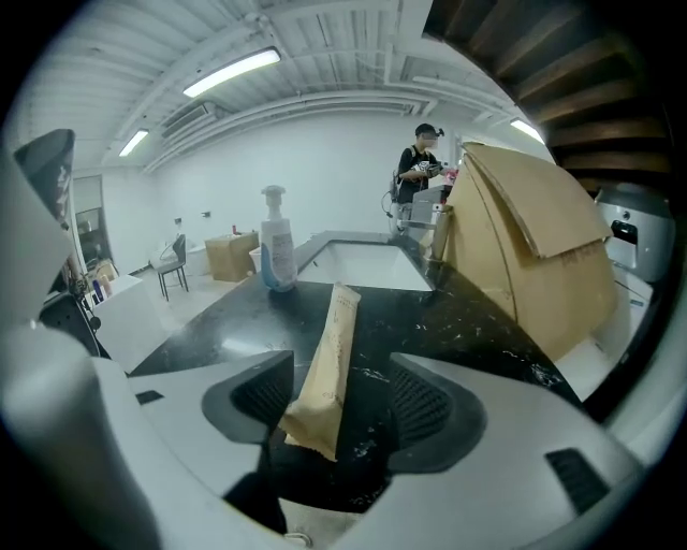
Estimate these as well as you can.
Looking through the camera, point [307, 233] is about 2.72 meters away.
Point [320, 193] lies at a distance from point [307, 233] of about 0.70 meters.
The z-distance from the camera to point [320, 193] is 2.45 meters.
